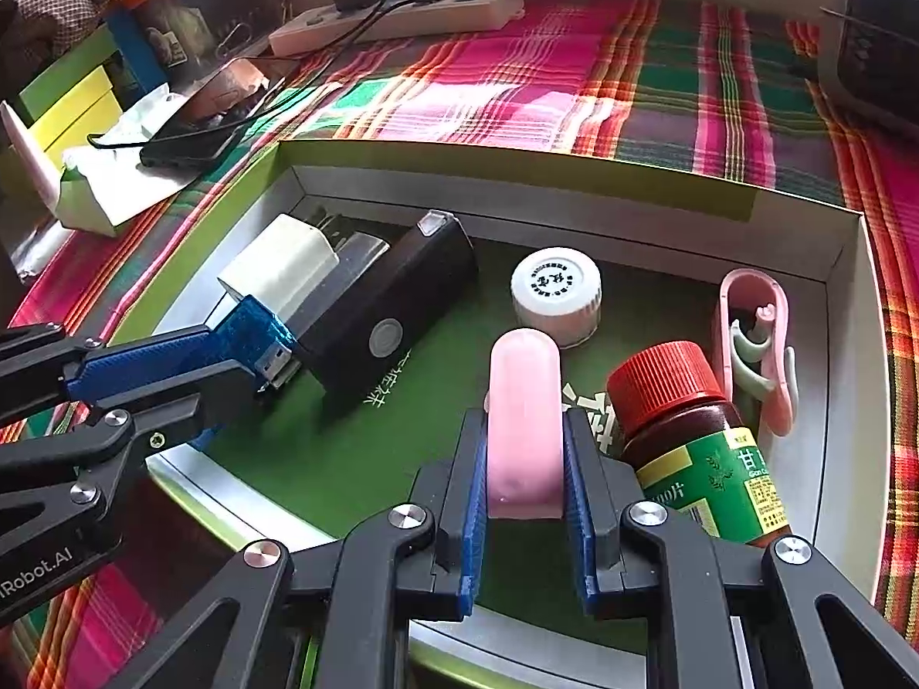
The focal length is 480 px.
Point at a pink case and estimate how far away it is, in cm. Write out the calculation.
Location: (524, 367)
Opposite edges: (488, 423), (561, 423)
Span in the image = 561 − 488 = 73 px
True span ≈ 1.7 cm
Depth = focal length × true span / span in the image = 480 × 1.7 / 73 = 11.2 cm
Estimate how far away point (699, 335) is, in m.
0.144
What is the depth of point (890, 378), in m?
0.124
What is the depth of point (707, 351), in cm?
14.0
